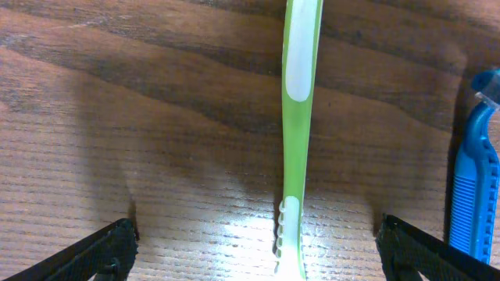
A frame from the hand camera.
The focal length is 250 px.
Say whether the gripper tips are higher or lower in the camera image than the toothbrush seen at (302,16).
lower
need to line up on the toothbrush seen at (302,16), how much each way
right: 1.6cm, up: 7.2cm
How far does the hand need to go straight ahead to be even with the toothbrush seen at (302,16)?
1.2cm
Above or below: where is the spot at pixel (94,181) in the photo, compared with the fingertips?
above
